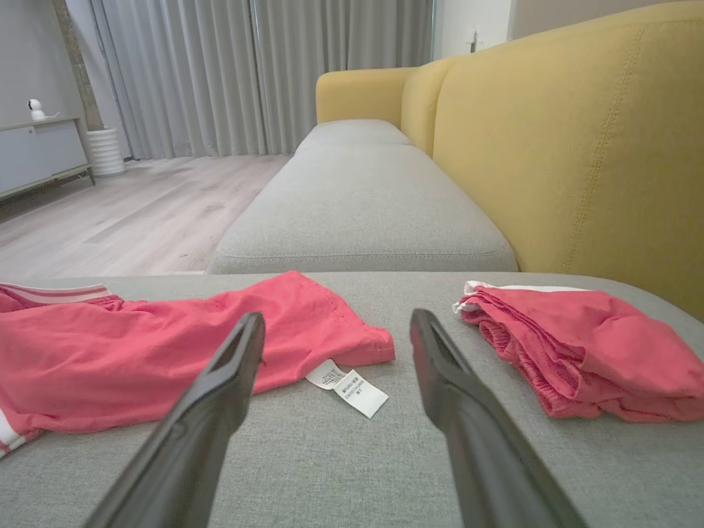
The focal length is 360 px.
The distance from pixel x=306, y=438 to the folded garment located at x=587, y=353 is 0.19 m.
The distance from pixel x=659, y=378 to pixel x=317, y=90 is 2.86 m.
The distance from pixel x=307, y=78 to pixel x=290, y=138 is 0.55 m.
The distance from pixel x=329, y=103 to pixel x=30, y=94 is 2.20 m.
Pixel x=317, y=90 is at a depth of 2.72 m.
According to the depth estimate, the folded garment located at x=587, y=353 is 0.23 m from the camera.
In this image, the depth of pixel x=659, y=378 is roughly 0.24 m.
